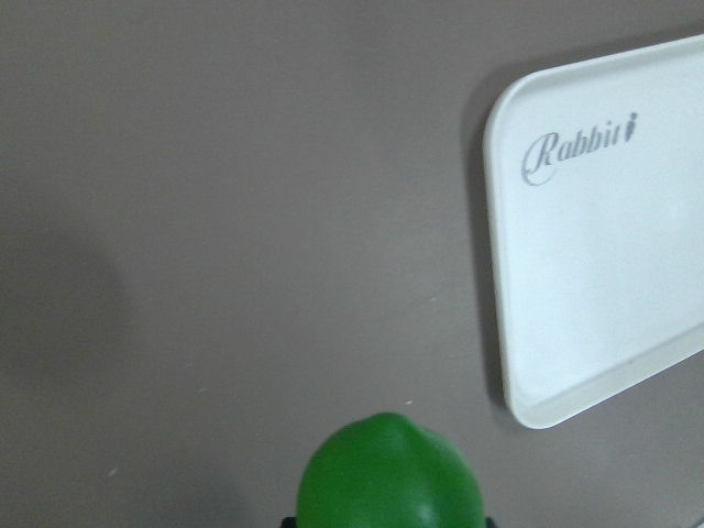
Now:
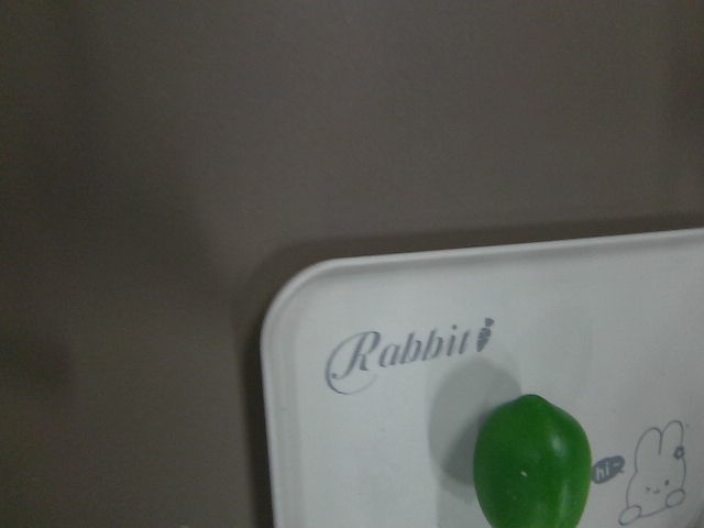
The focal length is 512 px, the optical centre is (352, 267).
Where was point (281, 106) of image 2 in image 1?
out of view
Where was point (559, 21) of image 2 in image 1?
out of view
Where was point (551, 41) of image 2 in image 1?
out of view
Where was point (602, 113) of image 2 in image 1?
out of view
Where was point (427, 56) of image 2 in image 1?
out of view
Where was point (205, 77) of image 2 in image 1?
out of view
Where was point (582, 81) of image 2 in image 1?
out of view
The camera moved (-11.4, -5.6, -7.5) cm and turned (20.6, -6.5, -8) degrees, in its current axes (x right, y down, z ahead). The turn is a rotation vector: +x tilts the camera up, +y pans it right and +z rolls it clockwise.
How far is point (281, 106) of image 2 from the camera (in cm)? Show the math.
Same point in image 1: out of view, so can't triangulate
Depth ≈ 20.5 cm
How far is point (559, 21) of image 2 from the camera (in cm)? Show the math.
Same point in image 1: out of view, so can't triangulate
Depth ≈ 24.1 cm
